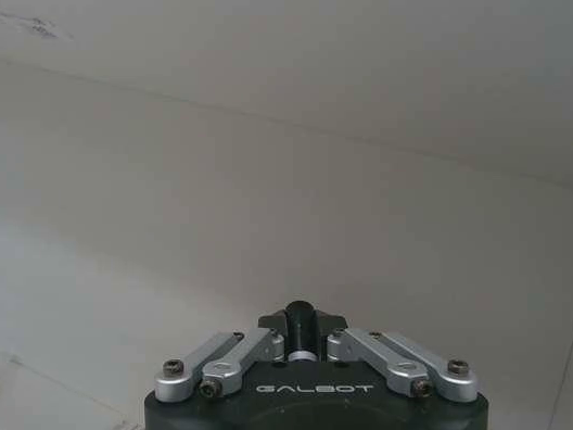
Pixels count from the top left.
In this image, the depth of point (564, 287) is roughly 28.7 cm.
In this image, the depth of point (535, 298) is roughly 29.2 cm.
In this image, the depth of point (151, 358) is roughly 38.6 cm.
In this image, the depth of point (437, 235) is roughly 31.5 cm.
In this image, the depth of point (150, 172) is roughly 39.3 cm.
